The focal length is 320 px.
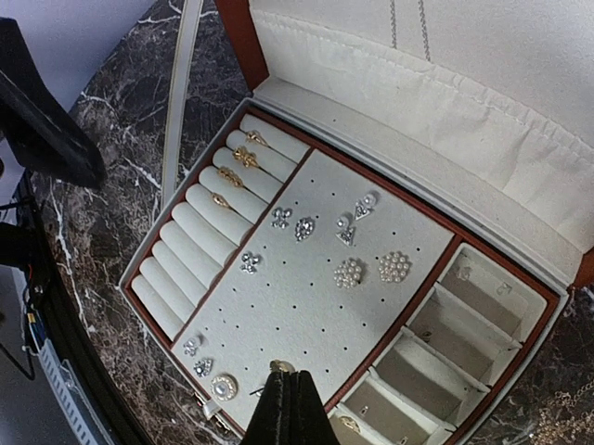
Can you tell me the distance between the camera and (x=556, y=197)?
10.5cm

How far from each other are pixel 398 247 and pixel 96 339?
319 millimetres

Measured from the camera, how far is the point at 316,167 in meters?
0.170

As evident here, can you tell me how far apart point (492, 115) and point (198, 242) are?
169mm

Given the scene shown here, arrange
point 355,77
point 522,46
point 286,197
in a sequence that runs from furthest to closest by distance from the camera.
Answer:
point 286,197, point 355,77, point 522,46

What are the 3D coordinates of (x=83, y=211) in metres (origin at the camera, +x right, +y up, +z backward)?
(-0.259, 0.015, -0.346)

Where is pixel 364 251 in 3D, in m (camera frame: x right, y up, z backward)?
(0.036, -0.014, -0.149)

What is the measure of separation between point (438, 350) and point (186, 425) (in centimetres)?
21.5

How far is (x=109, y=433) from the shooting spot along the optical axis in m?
0.253

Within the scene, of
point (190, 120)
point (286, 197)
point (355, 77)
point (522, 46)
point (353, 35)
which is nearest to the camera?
point (522, 46)

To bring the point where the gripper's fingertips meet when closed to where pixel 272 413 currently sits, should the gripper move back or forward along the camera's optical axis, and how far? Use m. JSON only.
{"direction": "back", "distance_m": 0.025}

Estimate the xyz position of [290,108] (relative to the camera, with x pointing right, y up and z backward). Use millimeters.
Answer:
(2, 70, -187)

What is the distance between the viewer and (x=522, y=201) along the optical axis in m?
0.124

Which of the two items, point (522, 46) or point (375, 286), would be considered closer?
point (522, 46)

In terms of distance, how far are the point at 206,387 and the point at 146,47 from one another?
0.458 meters

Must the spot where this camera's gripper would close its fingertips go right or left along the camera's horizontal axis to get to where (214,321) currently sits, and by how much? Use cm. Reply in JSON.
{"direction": "left", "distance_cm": 4.1}

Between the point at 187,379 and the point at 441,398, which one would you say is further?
the point at 187,379

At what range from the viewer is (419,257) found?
13.9cm

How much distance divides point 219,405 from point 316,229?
0.365ft

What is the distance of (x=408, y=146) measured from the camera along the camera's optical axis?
0.509ft

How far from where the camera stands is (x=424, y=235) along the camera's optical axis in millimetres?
140

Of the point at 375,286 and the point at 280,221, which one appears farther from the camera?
the point at 280,221

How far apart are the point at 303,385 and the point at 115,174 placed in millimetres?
345

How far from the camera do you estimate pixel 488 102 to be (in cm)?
10.2

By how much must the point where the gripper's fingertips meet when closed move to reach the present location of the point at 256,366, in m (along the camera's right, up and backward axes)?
(-0.017, -0.023, -0.061)

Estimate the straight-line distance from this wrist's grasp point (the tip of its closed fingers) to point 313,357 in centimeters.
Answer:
5.5

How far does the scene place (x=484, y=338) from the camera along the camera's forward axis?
5.17 inches
